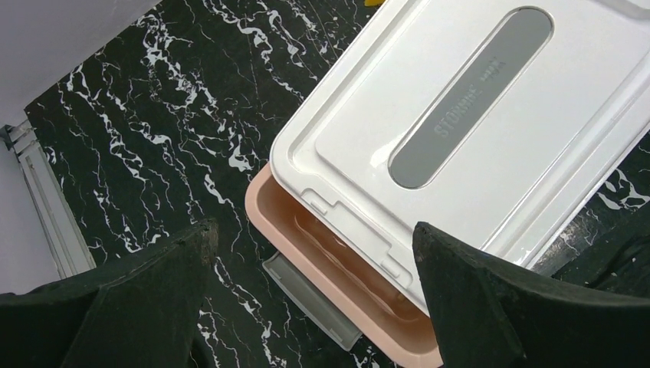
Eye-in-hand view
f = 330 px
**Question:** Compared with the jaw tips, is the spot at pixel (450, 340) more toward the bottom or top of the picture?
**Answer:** bottom

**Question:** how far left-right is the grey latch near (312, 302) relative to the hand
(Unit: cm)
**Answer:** 0.3 cm to the left

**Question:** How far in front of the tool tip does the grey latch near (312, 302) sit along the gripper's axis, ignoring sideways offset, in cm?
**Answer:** 1.9 cm

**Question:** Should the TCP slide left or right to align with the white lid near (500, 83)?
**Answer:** right

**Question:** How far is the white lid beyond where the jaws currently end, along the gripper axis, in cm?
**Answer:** 15.0 cm

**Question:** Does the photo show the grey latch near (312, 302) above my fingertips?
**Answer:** no

